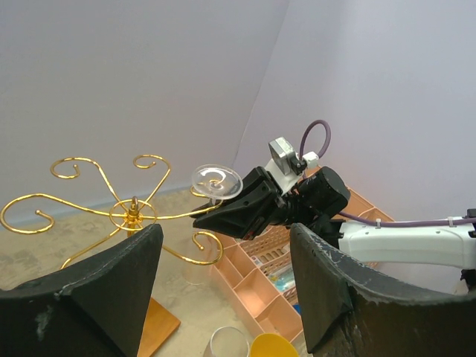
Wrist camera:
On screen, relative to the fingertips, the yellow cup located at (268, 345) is lower.
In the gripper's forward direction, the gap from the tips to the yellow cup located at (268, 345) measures 33 mm.
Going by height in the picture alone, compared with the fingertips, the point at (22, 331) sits lower.
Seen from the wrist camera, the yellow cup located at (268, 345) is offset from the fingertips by 51 mm to the right.
